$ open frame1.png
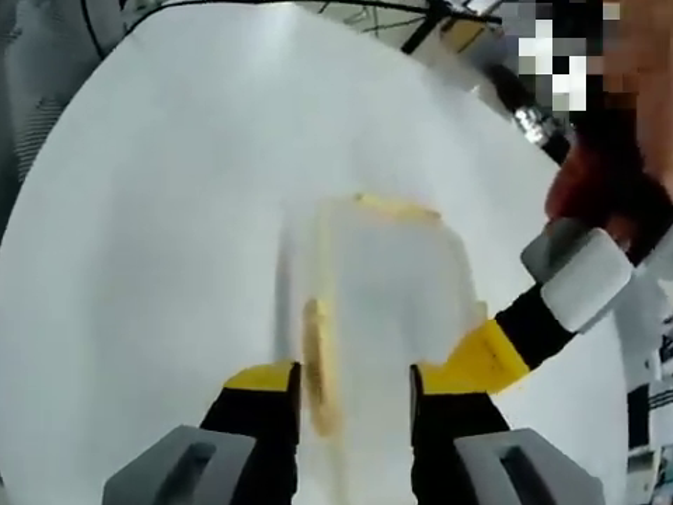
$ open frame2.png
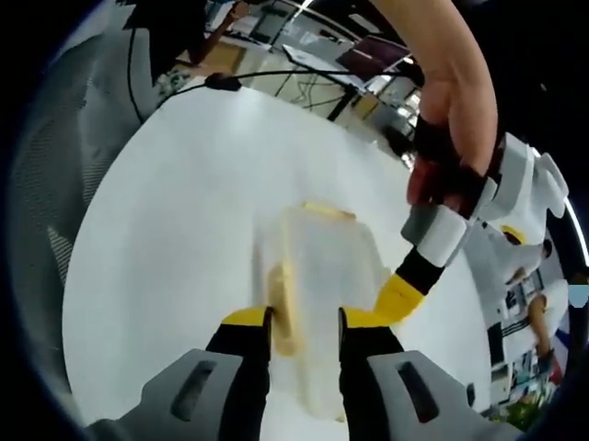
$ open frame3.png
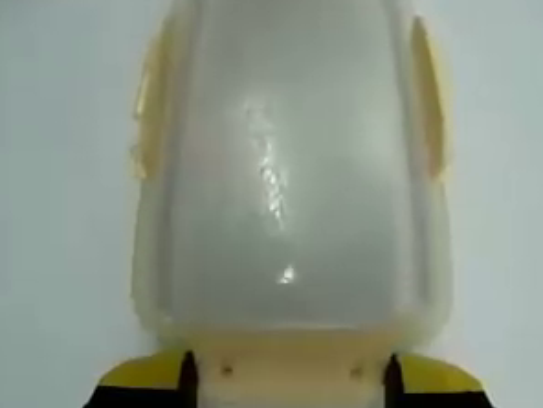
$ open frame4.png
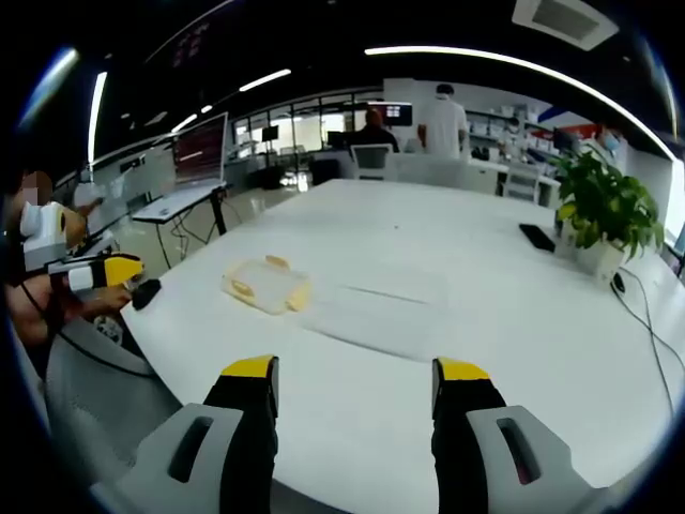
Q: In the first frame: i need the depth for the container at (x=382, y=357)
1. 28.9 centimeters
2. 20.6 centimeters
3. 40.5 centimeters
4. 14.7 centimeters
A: 2.
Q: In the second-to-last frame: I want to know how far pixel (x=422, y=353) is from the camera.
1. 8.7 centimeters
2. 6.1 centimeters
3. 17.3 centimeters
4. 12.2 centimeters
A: 4.
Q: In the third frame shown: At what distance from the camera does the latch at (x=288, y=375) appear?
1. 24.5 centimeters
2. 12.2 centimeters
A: 2.
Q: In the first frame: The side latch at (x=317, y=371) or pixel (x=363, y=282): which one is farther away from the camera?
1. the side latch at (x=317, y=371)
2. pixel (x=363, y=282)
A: 2.
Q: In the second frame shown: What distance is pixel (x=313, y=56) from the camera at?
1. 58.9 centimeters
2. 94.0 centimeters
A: 1.
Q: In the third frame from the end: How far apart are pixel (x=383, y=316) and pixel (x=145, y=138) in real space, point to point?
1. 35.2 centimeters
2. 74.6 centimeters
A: 1.
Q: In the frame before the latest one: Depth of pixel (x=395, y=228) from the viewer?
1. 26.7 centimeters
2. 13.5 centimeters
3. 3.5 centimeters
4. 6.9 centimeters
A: 2.
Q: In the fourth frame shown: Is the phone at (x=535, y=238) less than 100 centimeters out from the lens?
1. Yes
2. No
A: 1.
